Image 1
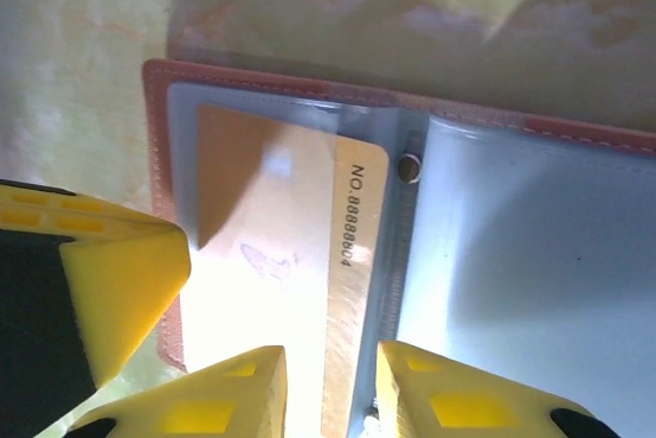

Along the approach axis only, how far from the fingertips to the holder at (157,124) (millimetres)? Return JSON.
{"result_mm": 64}
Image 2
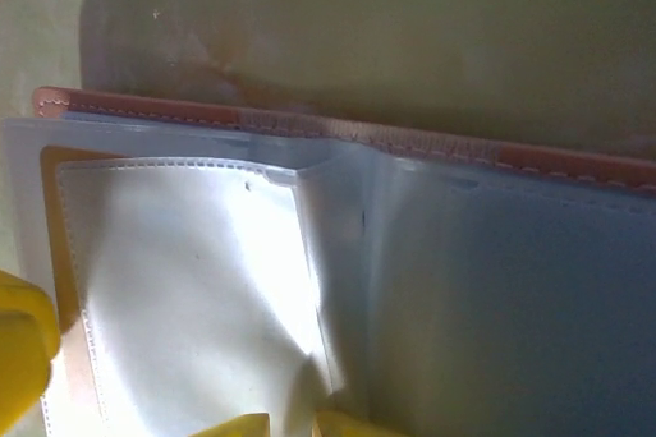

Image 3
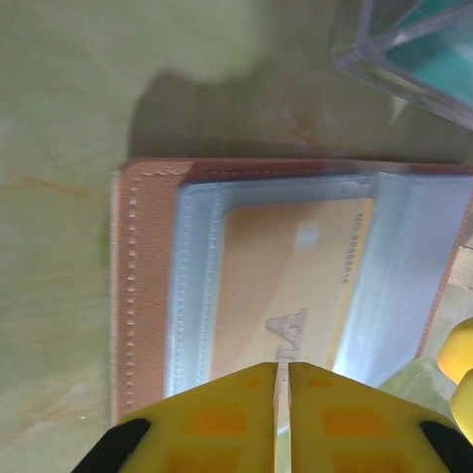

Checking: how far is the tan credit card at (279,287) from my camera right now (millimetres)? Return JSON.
{"result_mm": 110}
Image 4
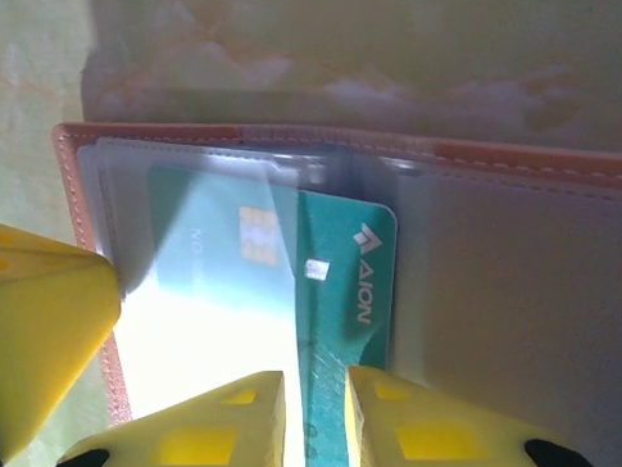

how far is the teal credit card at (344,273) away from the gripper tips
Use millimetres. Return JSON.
{"result_mm": 24}
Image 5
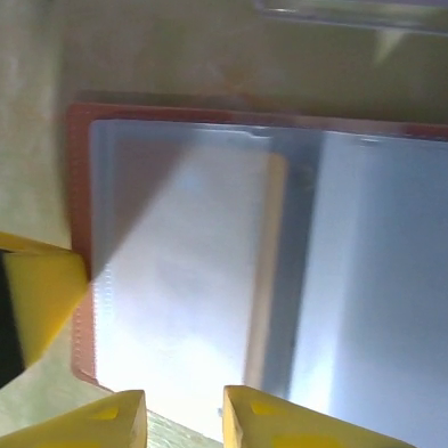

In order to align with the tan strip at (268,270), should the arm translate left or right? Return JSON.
{"result": "right"}
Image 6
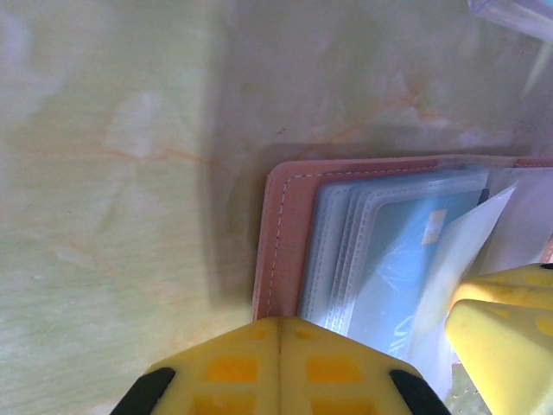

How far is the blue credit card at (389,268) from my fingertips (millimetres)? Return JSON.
{"result_mm": 33}
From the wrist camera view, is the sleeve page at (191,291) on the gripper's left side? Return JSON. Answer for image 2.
{"result": true}
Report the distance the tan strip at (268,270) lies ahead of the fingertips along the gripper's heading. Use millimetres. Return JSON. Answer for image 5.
{"result_mm": 43}
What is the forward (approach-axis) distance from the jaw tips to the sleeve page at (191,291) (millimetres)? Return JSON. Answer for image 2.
{"result_mm": 11}
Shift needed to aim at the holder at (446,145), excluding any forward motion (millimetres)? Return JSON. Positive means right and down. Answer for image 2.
{"right_mm": 21, "down_mm": -55}
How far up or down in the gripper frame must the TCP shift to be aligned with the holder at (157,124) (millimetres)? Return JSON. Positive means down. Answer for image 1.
{"down_mm": -30}
